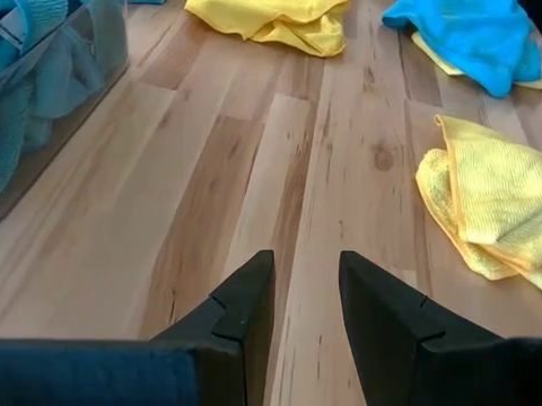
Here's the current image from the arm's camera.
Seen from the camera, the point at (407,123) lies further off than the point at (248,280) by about twenty-eight centimetres.
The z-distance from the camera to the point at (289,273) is twenty-four centimetres.
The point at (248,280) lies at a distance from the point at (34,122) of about twenty-four centimetres.
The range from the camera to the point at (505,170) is twenty-nine centimetres.
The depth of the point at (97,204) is twenty-six centimetres.
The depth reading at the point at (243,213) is twenty-seven centimetres.
